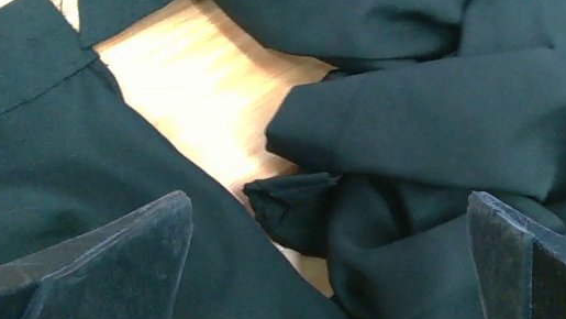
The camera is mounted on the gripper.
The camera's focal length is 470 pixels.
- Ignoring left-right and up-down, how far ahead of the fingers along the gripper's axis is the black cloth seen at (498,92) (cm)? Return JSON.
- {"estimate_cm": 4.6}
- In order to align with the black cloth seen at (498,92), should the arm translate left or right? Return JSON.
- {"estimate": "right"}
